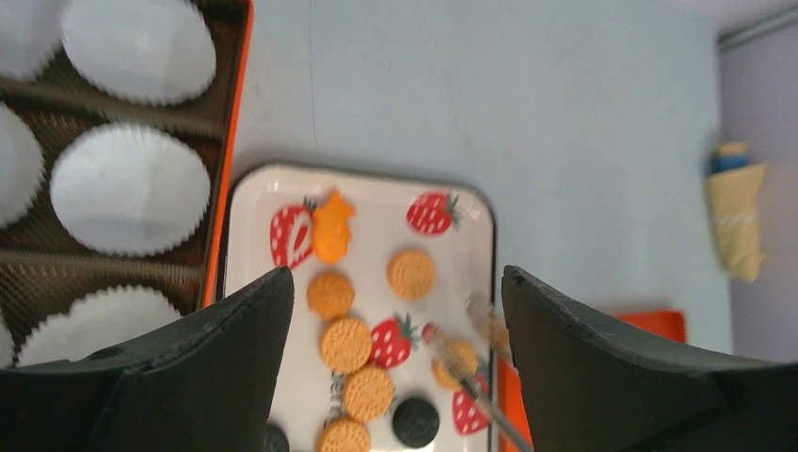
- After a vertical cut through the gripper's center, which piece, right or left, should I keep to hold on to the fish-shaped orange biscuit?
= left
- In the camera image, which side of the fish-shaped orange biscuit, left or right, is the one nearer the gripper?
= right
